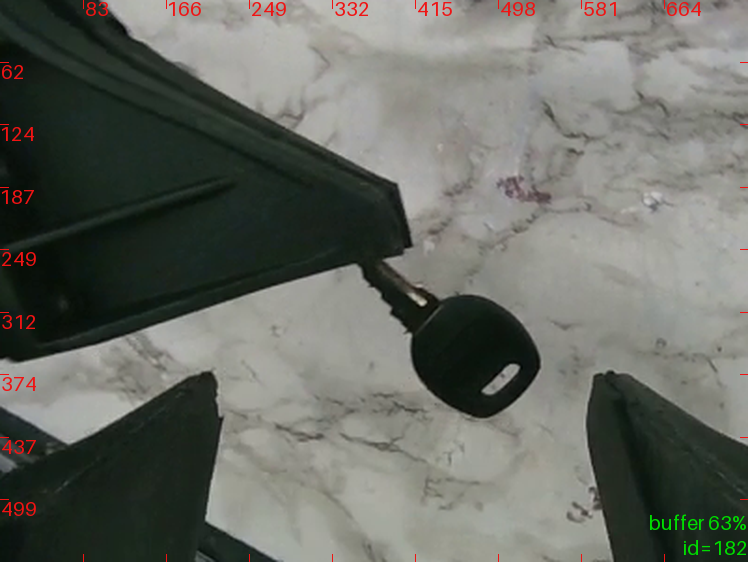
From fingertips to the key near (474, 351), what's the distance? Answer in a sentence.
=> From the fingertips, the distance to the key near (474, 351) comes to 22mm.
